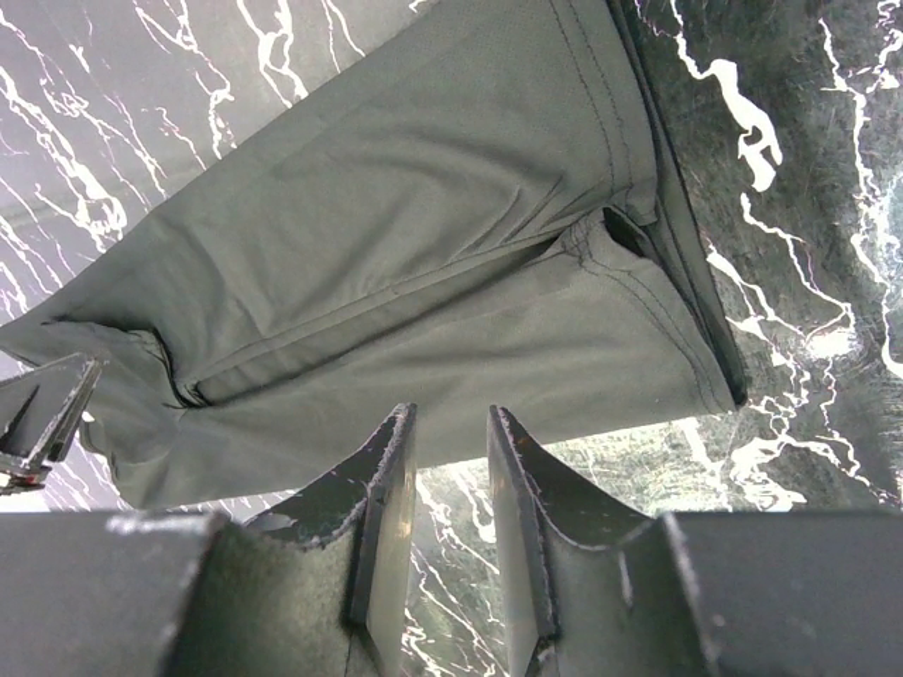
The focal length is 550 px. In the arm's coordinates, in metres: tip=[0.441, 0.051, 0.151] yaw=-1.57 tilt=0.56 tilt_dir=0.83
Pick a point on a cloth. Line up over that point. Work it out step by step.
Cloth: at (405, 243)
Going straight down, the gripper lands at: (577, 256)
Offset right in the image ≈ -0.092 m
Offset up in the image ≈ -0.006 m, ignoring height (the point only appears above the landing spot because of the viewpoint)
Image right, in the arm's axes = (cos(yaw), sin(yaw)) = (cos(-1.57), sin(-1.57)) = (0.001, -1.000)
Image up, in the arm's axes = (-sin(yaw), cos(yaw)) = (1.000, 0.001)
Move = offset right × image right + offset up × image up = -0.092 × (0.001, -1.000) + (-0.006) × (1.000, 0.001) = (-0.006, 0.092) m
Goal = tip + move = (0.441, 0.051) + (-0.006, 0.092) = (0.435, 0.143) m
Distance to move = √((-0.006)² + 0.092²) = 0.092 m
Lined up to begin with (within 0.02 m)? 0.092 ≥ 0.02, so no
